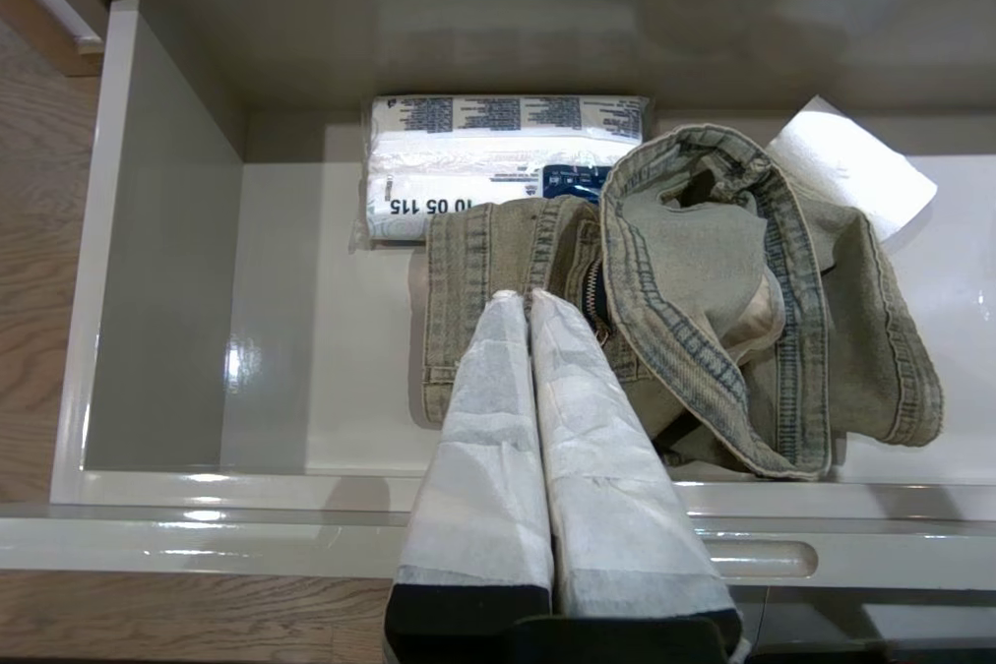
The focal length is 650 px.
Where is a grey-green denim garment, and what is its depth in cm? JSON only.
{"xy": [707, 242], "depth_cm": 32.5}
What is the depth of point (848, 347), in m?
0.371
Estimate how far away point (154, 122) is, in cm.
34.1
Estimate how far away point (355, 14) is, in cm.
36.6
